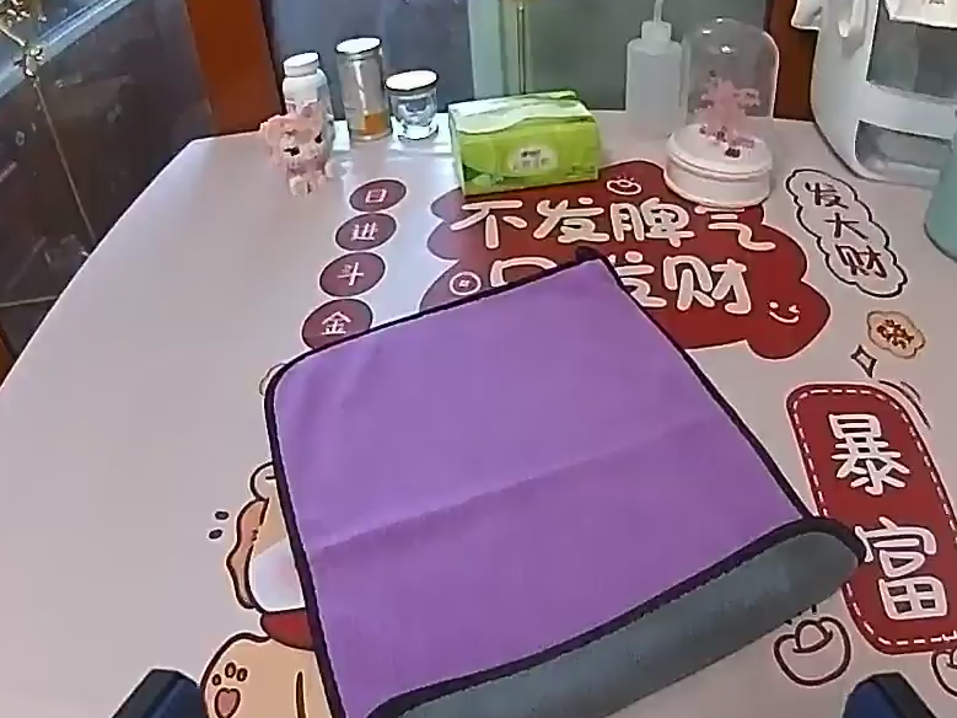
[request] If a label said the purple towel at (510,477) is longer than the green tissue box at (510,144), would the label be inaccurate?
[reply] no
[request] Would making a life-size cutout of the green tissue box at (510,144) as large as the purple towel at (510,477) really is require scaling it down?
[reply] no
